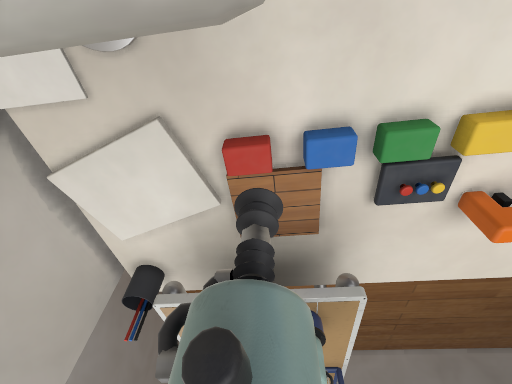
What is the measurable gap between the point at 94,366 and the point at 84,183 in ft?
5.026

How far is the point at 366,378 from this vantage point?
284.5 centimetres

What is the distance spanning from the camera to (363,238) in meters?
0.715

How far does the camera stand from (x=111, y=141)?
1.756 feet

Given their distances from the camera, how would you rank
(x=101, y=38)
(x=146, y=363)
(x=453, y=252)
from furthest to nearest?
(x=146, y=363) → (x=453, y=252) → (x=101, y=38)

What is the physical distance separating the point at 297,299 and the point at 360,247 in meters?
0.749

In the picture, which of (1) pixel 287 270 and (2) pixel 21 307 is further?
(1) pixel 287 270

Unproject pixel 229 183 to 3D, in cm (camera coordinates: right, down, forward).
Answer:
(-6.3, -2.0, 58.2)

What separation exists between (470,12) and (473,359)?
4.005m

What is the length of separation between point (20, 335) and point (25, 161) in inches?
15.40

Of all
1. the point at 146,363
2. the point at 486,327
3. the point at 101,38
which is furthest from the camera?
the point at 486,327

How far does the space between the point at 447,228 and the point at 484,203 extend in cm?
14.5

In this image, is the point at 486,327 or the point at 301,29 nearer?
the point at 301,29

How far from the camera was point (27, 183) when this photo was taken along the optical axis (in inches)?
22.81

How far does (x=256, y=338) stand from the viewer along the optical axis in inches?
2.22

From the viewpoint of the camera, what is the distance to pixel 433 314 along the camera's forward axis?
8.119 feet

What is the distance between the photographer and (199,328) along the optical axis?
6.2 centimetres

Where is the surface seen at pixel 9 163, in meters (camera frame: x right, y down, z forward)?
(-0.548, -0.063, 0.544)

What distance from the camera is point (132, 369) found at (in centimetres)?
185.1

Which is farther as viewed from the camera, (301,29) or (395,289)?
(395,289)

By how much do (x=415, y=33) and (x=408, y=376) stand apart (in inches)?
145.73

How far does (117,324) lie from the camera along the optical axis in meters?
1.728

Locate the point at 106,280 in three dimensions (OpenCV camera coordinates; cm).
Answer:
(-49.4, 29.3, 80.9)
